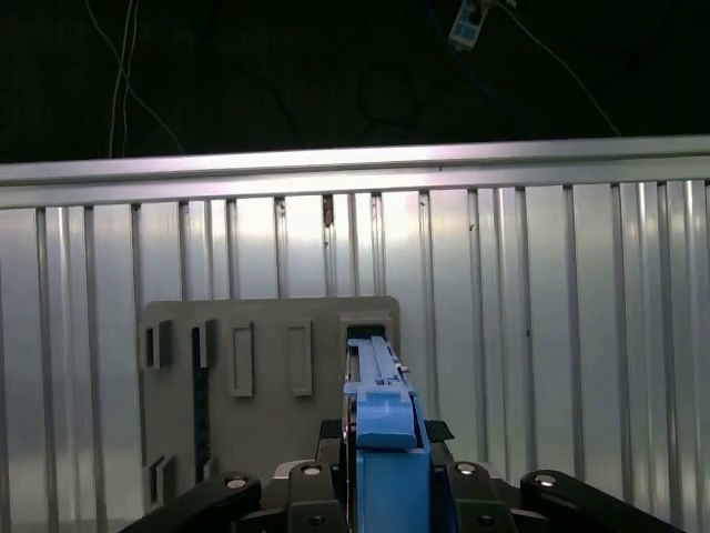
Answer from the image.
(1) Report the point-to-point distance between point (28, 49) and point (550, 240). (in inches)
Solution: 58.2 inches.
(2) Report the point-to-point distance between the disk located at (377, 422) and point (640, 476). (in inches)
Solution: 13.6 inches.
(3) Report the point-to-point distance between point (526, 263) and point (100, 182). (in inches)
Solution: 14.2 inches.
